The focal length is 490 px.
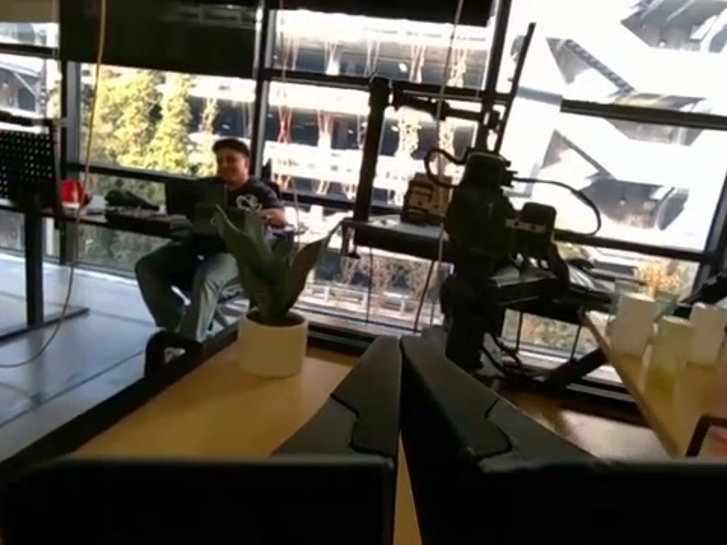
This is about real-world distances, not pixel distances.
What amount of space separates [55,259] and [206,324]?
177.6cm

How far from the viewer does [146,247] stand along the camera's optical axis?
344.6 centimetres

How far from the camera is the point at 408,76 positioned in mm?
3295

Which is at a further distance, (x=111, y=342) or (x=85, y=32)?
(x=85, y=32)

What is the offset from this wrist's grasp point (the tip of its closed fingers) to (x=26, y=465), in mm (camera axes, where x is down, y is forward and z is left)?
(148, 305, 302)

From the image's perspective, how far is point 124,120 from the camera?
3528 mm

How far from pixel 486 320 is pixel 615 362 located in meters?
0.26

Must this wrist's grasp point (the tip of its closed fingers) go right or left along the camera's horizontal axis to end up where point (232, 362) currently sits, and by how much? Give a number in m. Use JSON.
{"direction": "left", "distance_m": 0.201}

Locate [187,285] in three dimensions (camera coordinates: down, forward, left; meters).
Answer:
(0.070, 2.618, 0.953)

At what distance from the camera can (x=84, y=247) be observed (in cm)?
350.3

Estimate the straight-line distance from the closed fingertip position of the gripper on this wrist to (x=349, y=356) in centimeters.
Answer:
70.7

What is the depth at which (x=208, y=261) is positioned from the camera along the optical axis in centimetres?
251.8

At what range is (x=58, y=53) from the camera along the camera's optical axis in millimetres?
3508

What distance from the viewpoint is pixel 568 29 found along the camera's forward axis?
308.5 centimetres

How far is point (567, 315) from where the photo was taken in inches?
46.00

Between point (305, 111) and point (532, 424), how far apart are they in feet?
11.52

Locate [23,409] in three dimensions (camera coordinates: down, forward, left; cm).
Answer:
(57.1, 198.3, 141.7)

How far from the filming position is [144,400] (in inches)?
22.48

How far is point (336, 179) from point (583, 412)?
2.87m

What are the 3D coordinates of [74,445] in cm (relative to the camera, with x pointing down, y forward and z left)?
(16.9, 46.4, 28.1)

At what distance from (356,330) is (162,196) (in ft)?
7.07

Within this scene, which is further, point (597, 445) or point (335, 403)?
point (597, 445)

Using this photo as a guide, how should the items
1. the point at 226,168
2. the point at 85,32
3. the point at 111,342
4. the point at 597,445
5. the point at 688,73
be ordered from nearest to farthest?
the point at 597,445
the point at 226,168
the point at 111,342
the point at 688,73
the point at 85,32

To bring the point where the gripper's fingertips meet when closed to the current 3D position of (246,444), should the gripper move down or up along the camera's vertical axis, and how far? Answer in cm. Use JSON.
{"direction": "down", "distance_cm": 16.5}

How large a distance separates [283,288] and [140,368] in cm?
214.3

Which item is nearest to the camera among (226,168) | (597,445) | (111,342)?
(597,445)

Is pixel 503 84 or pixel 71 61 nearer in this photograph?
pixel 503 84
